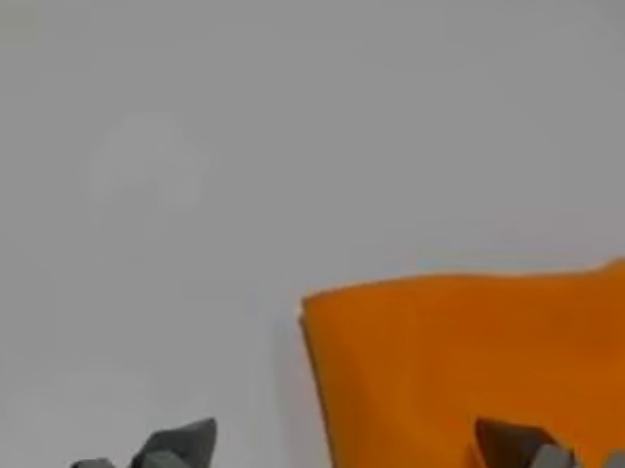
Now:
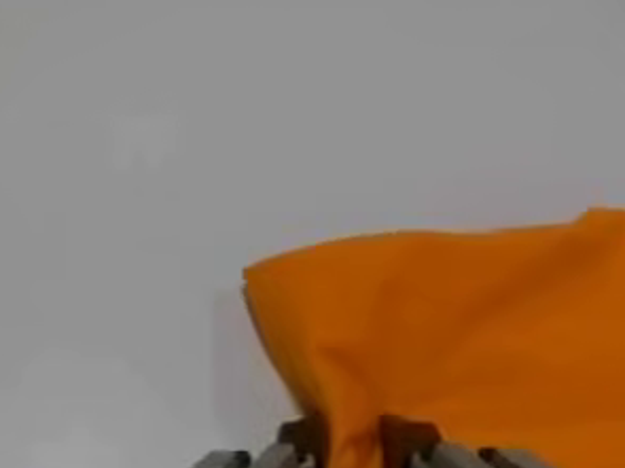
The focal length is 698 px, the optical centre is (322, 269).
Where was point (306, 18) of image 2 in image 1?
[342, 74]
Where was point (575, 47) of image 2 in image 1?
[591, 97]
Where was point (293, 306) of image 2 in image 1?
[340, 345]
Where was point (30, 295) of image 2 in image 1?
[109, 335]
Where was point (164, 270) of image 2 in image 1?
[223, 312]
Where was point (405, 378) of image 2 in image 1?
[440, 410]
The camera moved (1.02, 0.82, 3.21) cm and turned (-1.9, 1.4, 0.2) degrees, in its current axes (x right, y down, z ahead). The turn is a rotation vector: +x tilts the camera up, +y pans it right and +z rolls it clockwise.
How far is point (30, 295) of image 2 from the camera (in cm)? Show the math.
In image 1: (109, 335)
Lens distortion: small
With the camera's turn undone = (109, 335) rotated by (1.9, -1.4, -0.2) degrees = (91, 313)
Disparity in x = 91 - 30 = 61 px
Pixels from centre = 91 - 322 = -231 px
Depth = (focal length * move right - pixels from centre * move ahead) / disparity = (698 * 1.02 - (-231) * 3.21) / 61 = (711.96 - (-741.51)) / 61 = 1453.47 / 61 = 23.8 cm
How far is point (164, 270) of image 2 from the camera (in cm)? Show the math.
In image 1: (223, 312)
Lens distortion: small
With the camera's turn undone = (223, 312) rotated by (1.9, -1.4, -0.2) degrees = (206, 289)
Disparity in x = 206 - 164 = 42 px
Pixels from centre = 206 - 322 = -116 px
Depth = (focal length * move right - pixels from centre * move ahead) / disparity = (698 * 1.02 - (-116) * 3.21) / 42 = (711.96 - (-372.36)) / 42 = 1084.32 / 42 = 25.8 cm
